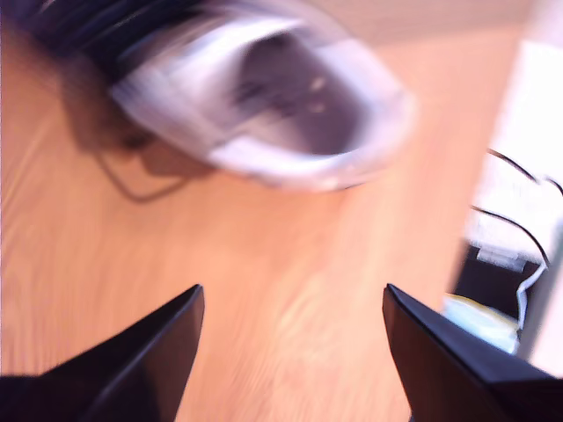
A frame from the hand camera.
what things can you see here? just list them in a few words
blurry white rounded object, wooden surface, black gripper fingers, cables
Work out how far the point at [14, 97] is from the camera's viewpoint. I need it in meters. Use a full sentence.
The estimated depth of the point at [14, 97] from the camera is 0.278 m.
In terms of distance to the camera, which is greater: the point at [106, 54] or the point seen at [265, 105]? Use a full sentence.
Checking the point at [106, 54] against the point seen at [265, 105], the farther from the camera turns out to be the point seen at [265, 105].
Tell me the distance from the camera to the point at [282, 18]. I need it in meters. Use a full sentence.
The distance between the lens and the point at [282, 18] is 0.189 m.
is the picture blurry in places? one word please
yes
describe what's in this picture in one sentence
a blurry white rounded object with a dark middle sits over a brown wooden surface, with two black gripper fingers at the bottom and some dark cables off to the right.
